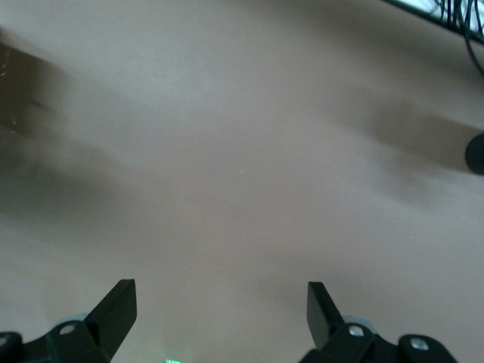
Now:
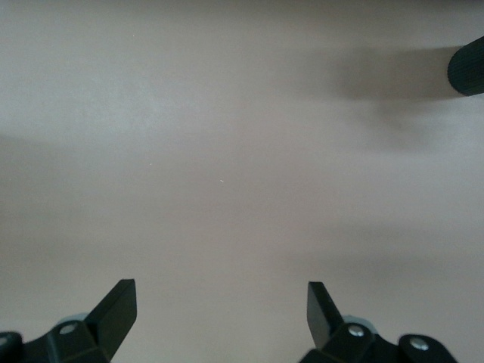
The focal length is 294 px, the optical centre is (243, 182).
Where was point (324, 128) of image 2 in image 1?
[346, 158]
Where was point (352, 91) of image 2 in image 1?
[381, 135]
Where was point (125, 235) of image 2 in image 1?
[137, 188]
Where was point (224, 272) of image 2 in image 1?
[214, 252]
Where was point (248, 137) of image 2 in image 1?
[278, 141]
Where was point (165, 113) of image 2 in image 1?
[213, 93]
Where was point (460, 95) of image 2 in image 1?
[470, 172]
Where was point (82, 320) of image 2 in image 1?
on the gripper
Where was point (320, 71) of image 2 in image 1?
[361, 107]
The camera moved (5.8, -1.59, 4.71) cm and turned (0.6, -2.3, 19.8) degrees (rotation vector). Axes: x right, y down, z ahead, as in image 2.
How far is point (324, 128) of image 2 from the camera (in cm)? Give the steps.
Match in image 1: (346, 158)
Lens distortion: small
With the camera's turn undone = (346, 158) rotated by (-0.6, 2.3, -19.8) degrees = (345, 125)
Disparity in x = 345 - 324 = 21 px
Pixels from centre = 345 - 243 = 102 px
Depth = (focal length * move right - pixels from centre * move ahead) / disparity = (294 * 5.8 - 102 * 4.71) / 21 = (1705.2 - 480.42) / 21 = 1224.78 / 21 = 58.3 cm
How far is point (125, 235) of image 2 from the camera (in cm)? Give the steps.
Match in image 1: (137, 188)
Lens distortion: small
With the camera's turn undone = (137, 188) rotated by (-0.6, 2.3, -19.8) degrees = (159, 224)
Disparity in x = 159 - 125 = 34 px
Pixels from centre = 159 - 243 = -84 px
Depth = (focal length * move right - pixels from centre * move ahead) / disparity = (294 * 5.8 - (-84) * 4.71) / 34 = (1705.2 - (-395.64)) / 34 = 2100.84 / 34 = 61.8 cm
